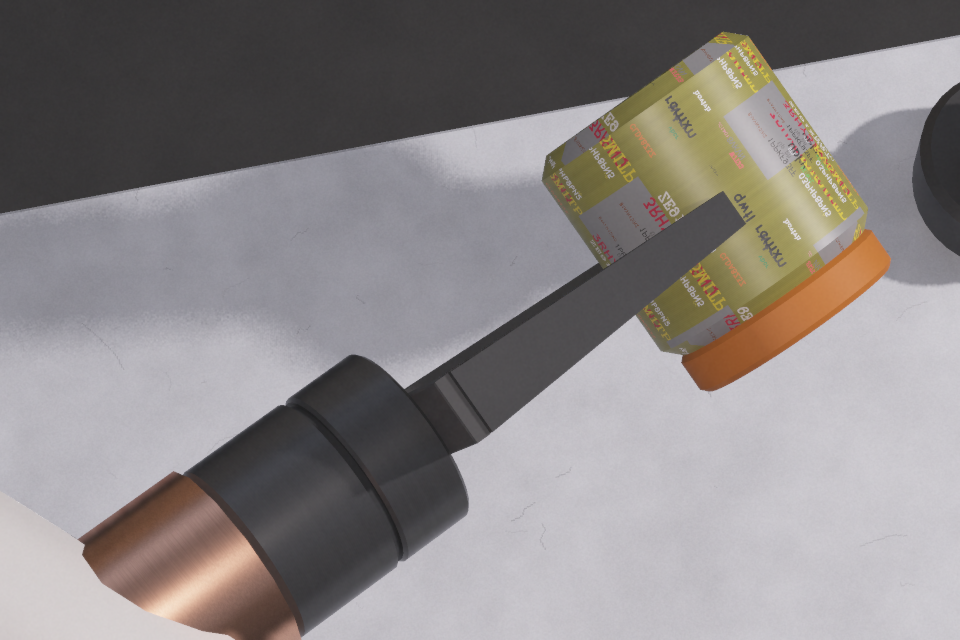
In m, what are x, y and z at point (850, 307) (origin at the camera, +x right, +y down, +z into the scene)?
(0.150, -0.005, 1.327)

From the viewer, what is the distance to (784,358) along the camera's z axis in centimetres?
131.9

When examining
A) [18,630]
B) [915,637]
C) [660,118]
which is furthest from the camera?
[915,637]

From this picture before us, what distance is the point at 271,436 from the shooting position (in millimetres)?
1018

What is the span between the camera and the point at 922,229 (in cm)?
134.1

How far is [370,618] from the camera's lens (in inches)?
50.25

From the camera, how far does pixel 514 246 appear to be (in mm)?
1339

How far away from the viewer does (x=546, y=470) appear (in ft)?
4.266

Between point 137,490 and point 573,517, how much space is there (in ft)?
0.567

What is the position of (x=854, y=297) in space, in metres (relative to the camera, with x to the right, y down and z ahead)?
(0.120, -0.007, 1.055)

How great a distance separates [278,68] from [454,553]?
3.298ft

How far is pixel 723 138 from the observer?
104.5 centimetres

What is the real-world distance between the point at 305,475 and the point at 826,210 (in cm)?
19.1

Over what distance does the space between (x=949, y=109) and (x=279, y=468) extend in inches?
16.68

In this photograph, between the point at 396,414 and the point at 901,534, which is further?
the point at 901,534

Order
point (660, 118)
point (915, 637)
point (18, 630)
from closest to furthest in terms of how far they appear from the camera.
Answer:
1. point (18, 630)
2. point (660, 118)
3. point (915, 637)

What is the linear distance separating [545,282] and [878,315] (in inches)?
5.33

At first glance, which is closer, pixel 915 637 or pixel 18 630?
pixel 18 630

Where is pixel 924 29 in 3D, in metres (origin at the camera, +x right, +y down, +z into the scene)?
(0.306, -0.200, 2.257)

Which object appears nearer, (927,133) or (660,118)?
(660,118)

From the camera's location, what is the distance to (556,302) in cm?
100.9

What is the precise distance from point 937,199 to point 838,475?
0.387 feet

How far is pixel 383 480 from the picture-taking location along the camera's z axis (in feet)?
3.319
